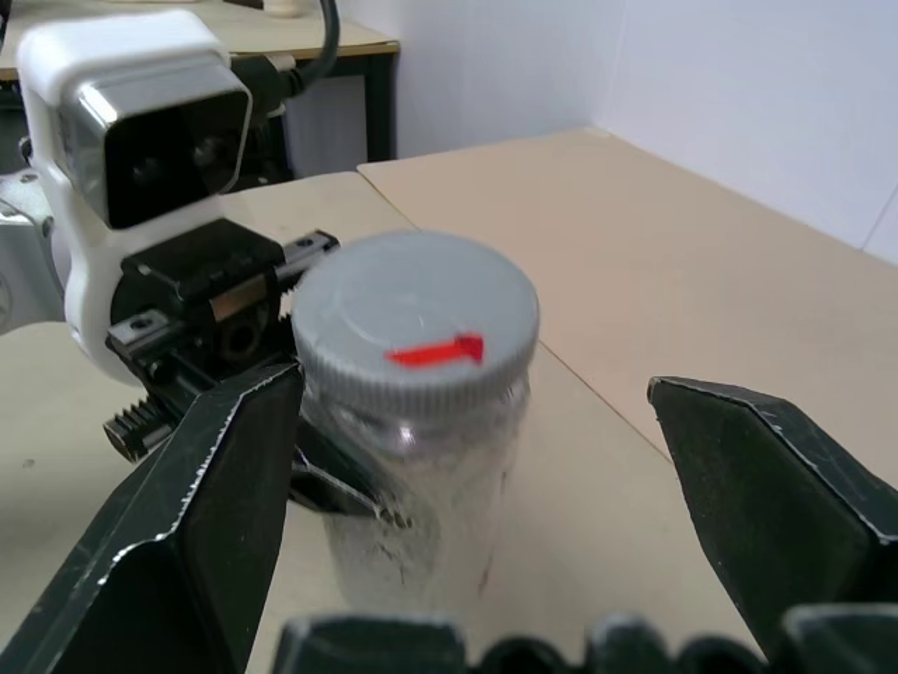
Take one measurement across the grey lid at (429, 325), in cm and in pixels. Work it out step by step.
Physical size ≈ 4.7 cm
Opposite edges: (293, 325), (538, 325)
Size in pixels = 538 - 293 = 245 px
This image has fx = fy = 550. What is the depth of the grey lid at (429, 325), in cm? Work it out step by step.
Distance = focal length × physical size / size in pixels = 550 × 4.7 / 245 = 10.6 cm
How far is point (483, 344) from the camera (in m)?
0.101
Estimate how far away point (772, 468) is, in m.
0.069
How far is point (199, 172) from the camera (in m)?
0.148
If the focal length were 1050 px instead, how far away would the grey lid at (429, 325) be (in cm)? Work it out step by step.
Distance = focal length × physical size / size in pixels = 1050 × 4.7 / 245 = 20.1 cm
